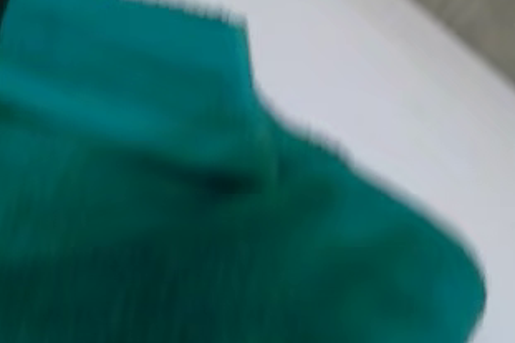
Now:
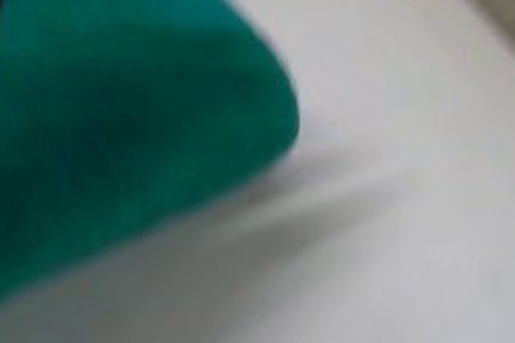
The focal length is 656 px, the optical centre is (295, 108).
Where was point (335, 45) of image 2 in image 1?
[289, 36]
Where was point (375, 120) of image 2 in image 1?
[330, 94]
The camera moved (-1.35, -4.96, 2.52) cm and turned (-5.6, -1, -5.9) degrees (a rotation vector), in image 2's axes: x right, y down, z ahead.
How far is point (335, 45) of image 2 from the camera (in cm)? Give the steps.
In image 1: (289, 36)
Lens distortion: small
With the camera's turn undone = (289, 36) rotated by (5.6, 1, 5.9) degrees = (311, -29)
Disparity in y = -29 - 45 = -74 px
Pixels from centre = -29 - 108 = -137 px
Depth = (focal length * move down - pixels from centre * move ahead) / disparity = (656 * (-4.96) - (-137) * 2.52) / (-74) = (-3253.76 - (-345.24)) / (-74) = -2908.52 / (-74) = 39.3 cm
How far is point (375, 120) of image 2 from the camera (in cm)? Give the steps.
In image 1: (330, 94)
Lens distortion: small
With the camera's turn undone = (330, 94) rotated by (5.6, 1, 5.9) degrees = (346, 34)
Disparity in y = 34 - 120 = -86 px
Pixels from centre = 34 - 108 = -74 px
Depth = (focal length * move down - pixels from centre * move ahead) / disparity = (656 * (-4.96) - (-74) * 2.52) / (-86) = (-3253.76 - (-186.48)) / (-86) = -3067.28 / (-86) = 35.7 cm
